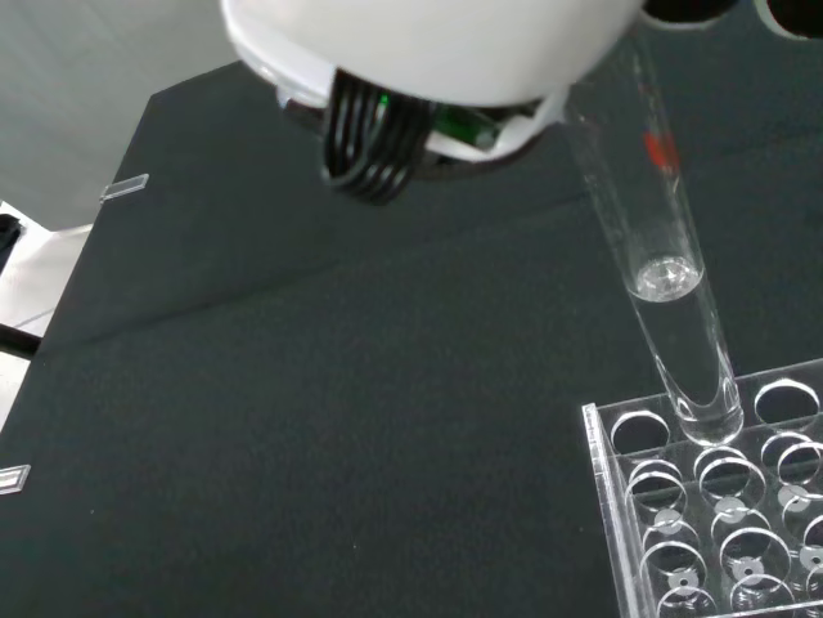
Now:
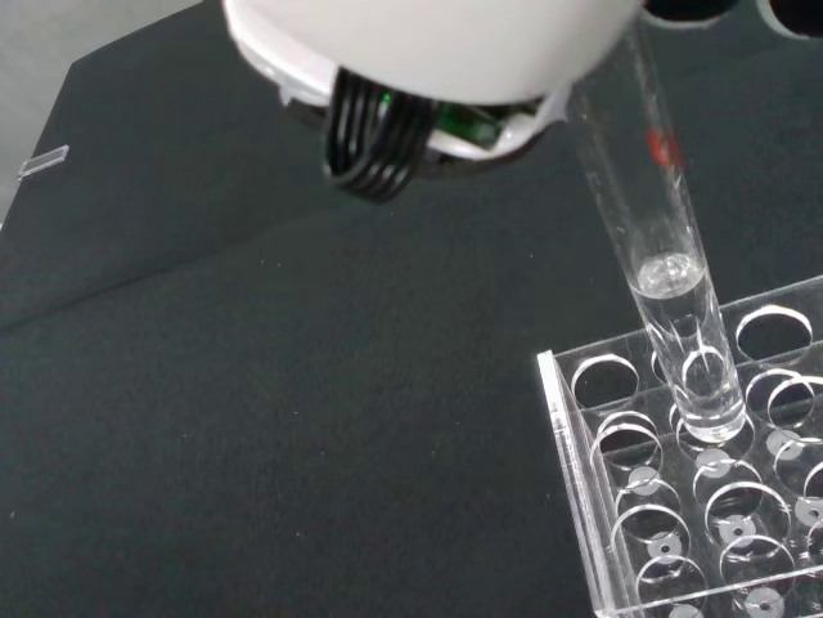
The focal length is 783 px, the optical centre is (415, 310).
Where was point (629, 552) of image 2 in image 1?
[652, 584]
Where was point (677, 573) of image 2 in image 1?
[693, 601]
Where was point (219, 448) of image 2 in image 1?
[284, 464]
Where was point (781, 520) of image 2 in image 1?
[784, 563]
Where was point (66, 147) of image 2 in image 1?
[146, 175]
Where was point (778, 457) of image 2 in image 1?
[786, 509]
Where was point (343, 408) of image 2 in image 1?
[399, 436]
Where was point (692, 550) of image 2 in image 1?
[707, 583]
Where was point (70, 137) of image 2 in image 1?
[150, 166]
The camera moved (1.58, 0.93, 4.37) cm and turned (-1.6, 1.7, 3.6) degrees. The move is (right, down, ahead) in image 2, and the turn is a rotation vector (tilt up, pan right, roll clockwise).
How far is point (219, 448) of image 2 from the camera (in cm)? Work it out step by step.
Same point in image 1: (284, 464)
Lens distortion: small
With the camera's turn undone = (284, 464) rotated by (1.6, -1.7, -3.6) degrees = (270, 451)
Shift in x = 270 - 219 = 51 px
Pixels from centre = 270 - 415 = -145 px
Depth = (focal length * move right - pixels from centre * move ahead) / shift = (783 * 1.58 - (-145) * 4.37) / 51 = (1237.14 - (-633.65)) / 51 = 1870.79 / 51 = 36.7 cm
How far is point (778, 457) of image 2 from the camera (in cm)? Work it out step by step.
Same point in image 1: (786, 509)
Lens distortion: small
With the camera's turn undone = (786, 509) rotated by (1.6, -1.7, -3.6) degrees = (767, 461)
Shift in x = 767 - 778 = -11 px
Pixels from centre = 767 - 415 = 352 px
Depth = (focal length * move right - pixels from centre * move ahead) / shift = (783 * 1.58 - 352 * 4.37) / (-11) = (1237.14 - 1538.24) / (-11) = -301.1 / (-11) = 27.4 cm
